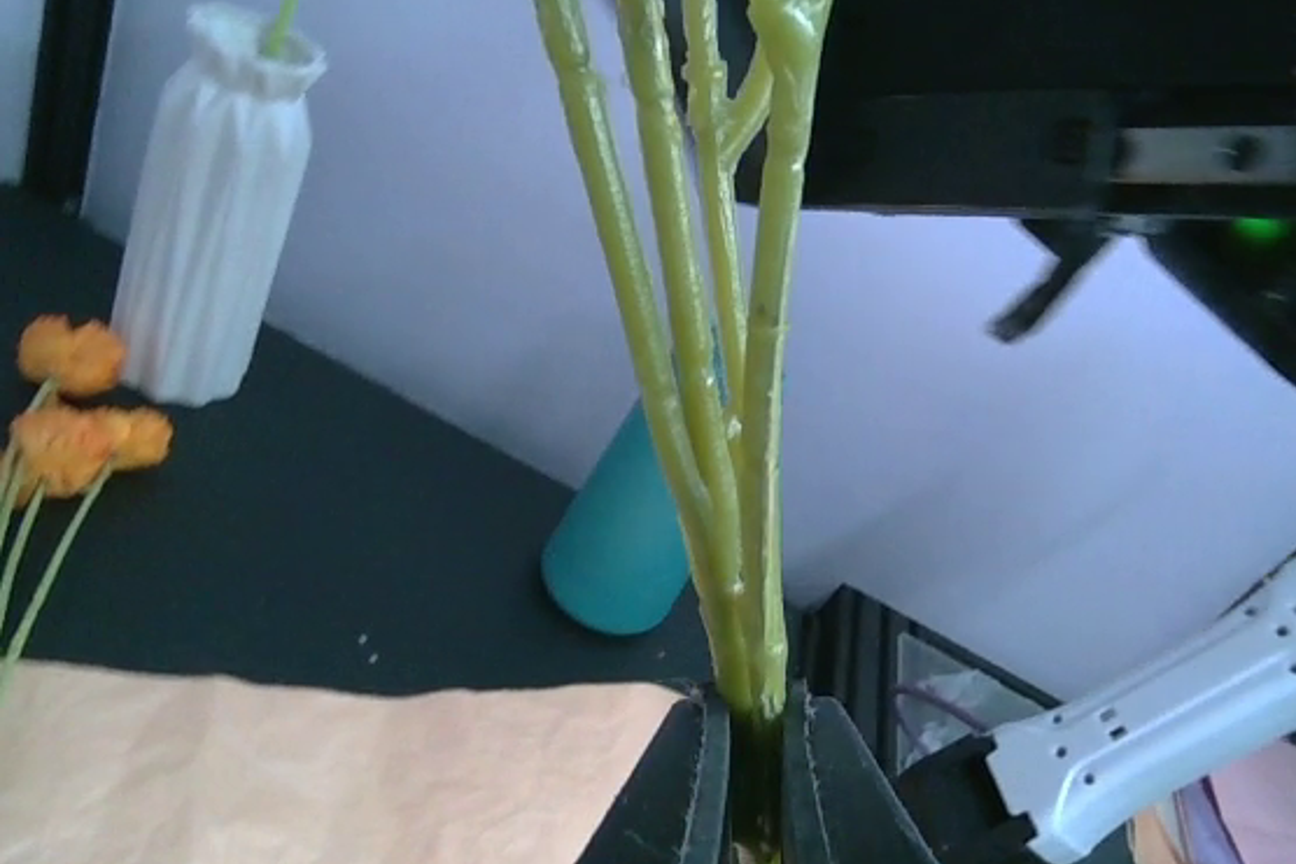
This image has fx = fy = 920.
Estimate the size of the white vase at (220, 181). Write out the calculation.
Actual span ~ 24.7 cm
Endpoints: (166, 400), (262, 16)
Span in pixels = sqrt((262 - 166)**2 + (400 - 16)**2) = 396 px
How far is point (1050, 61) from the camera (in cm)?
15.6
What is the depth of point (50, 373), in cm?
52.4
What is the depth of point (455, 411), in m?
0.784
